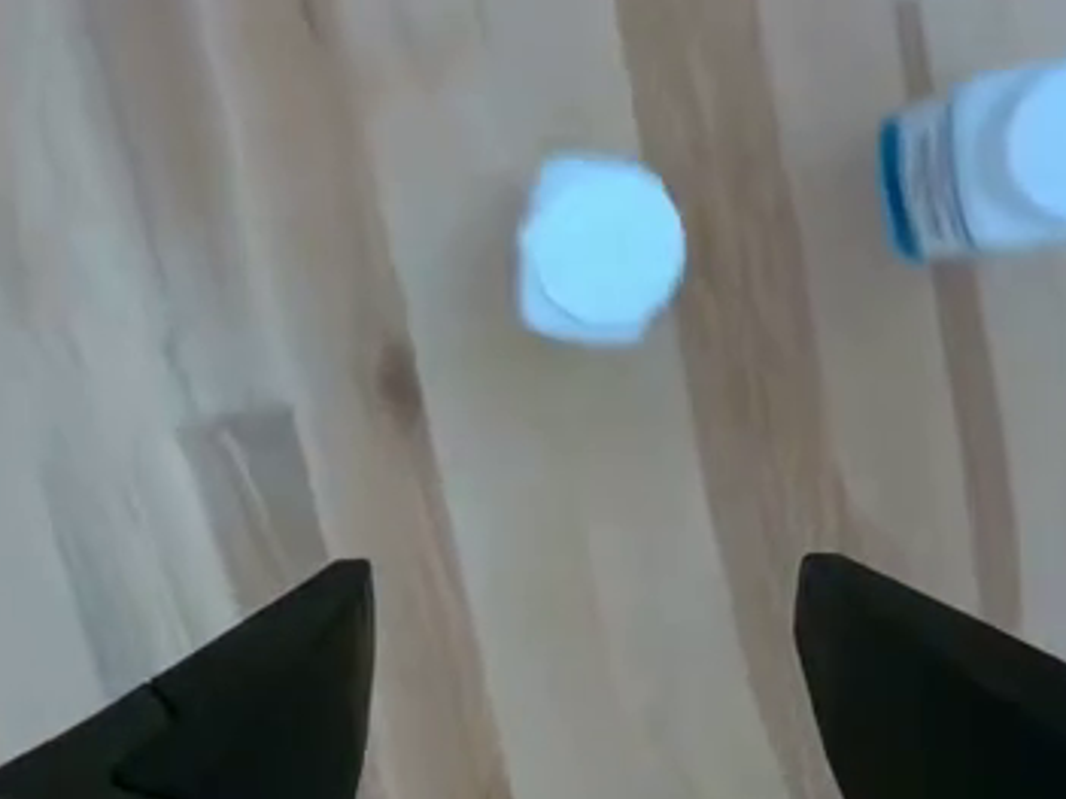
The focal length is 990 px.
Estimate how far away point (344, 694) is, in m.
0.090
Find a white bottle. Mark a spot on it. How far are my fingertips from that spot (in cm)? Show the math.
Where the fingertips would meet: at (586, 604), depth ~ 11.0 cm
White bottle: at (1015, 159), depth ~ 25.0 cm
Ahead = object depth - fingertip depth = 25.0 - 11.0 = 14.0 cm
Right of the fingertips ~ 12.3 cm
Down from the fingertips ~ -8.9 cm
Distance = sqrt(ahead**2 + right**2 + down**2) = sqrt(14.0**2 + 12.3**2 + (-8.9)**2) = 20.7 cm
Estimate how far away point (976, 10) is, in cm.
32.5
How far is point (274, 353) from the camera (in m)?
0.329
